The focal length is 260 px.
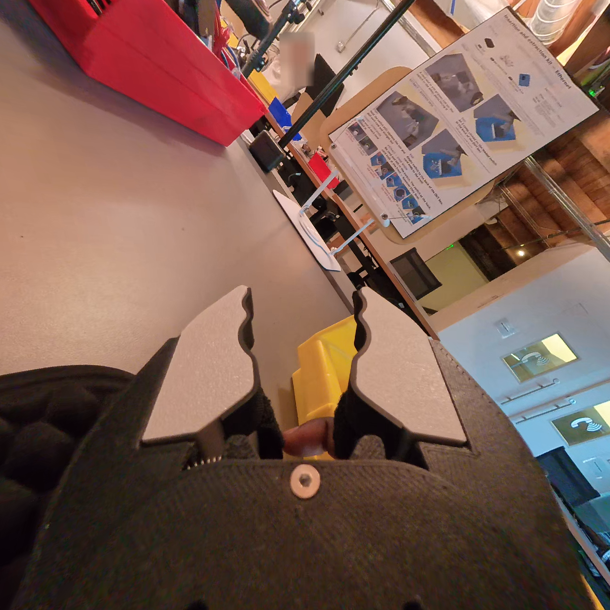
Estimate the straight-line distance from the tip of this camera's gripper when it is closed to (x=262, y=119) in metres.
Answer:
2.441

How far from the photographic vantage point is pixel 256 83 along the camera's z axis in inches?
91.52

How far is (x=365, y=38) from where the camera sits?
428.4 centimetres

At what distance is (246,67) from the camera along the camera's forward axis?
775 millimetres

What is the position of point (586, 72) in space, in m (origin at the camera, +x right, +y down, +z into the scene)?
(2.314, -1.914, 2.107)

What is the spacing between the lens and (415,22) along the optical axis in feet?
12.423

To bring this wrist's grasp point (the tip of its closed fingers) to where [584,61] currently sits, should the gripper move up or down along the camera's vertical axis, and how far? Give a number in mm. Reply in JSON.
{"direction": "up", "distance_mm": 1740}

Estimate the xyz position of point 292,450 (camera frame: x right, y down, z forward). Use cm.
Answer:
(-0.7, 8.2, 14.4)

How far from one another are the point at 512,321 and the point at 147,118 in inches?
197.50

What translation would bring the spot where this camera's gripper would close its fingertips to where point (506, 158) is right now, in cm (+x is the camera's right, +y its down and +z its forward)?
(39.2, -27.6, 35.2)

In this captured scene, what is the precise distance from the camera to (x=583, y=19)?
210.5 centimetres

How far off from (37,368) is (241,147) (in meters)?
0.632

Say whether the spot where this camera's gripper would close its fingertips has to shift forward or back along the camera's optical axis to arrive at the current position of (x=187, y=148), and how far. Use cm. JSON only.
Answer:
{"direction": "forward", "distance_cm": 20.8}

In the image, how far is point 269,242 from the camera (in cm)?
39.6

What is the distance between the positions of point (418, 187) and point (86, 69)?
52.3 centimetres

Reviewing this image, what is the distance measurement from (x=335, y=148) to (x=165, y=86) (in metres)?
0.336

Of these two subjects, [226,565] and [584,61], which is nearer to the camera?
[226,565]

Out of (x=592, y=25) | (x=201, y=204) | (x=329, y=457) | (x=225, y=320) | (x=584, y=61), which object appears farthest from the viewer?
(x=584, y=61)

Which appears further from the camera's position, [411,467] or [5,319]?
[5,319]

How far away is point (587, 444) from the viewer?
3730 millimetres

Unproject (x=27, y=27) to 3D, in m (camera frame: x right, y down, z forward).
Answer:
(-0.248, -0.247, 0.228)

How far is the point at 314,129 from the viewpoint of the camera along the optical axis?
1.927 metres

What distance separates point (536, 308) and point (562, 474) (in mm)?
2564

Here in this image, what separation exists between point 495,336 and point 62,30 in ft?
16.662

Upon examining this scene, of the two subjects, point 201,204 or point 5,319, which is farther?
point 201,204

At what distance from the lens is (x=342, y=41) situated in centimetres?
443.5

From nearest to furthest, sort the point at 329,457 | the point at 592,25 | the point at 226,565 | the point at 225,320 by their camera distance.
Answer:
1. the point at 226,565
2. the point at 225,320
3. the point at 329,457
4. the point at 592,25
